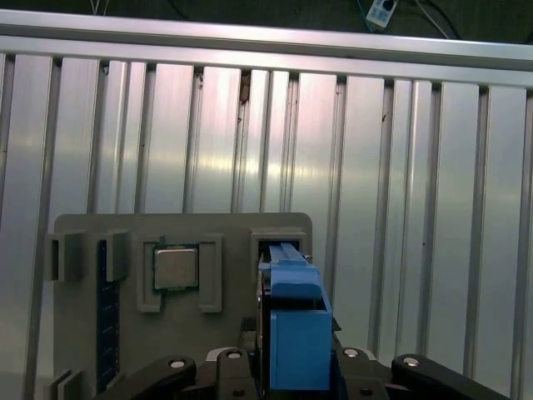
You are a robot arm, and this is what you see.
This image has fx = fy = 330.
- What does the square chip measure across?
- 33 millimeters.
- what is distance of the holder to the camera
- 258 millimeters.
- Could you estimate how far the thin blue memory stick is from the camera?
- 244 millimeters.
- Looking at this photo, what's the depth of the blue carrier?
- 113 millimeters.
